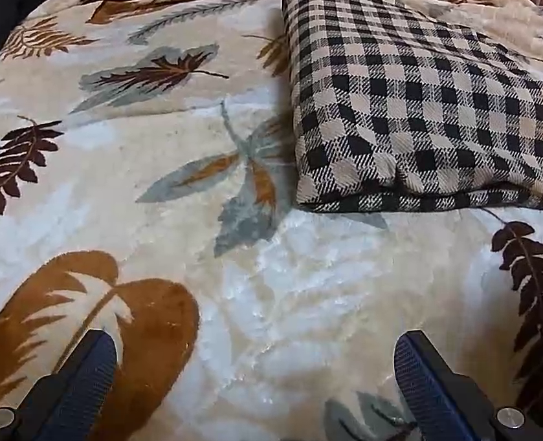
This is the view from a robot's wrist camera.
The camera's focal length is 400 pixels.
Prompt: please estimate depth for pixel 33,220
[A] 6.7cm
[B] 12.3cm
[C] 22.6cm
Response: [C]

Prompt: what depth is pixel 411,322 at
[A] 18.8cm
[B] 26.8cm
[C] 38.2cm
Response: [A]

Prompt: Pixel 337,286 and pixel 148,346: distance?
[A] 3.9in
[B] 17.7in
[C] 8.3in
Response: [A]

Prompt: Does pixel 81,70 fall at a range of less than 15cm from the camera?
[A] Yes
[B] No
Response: [B]

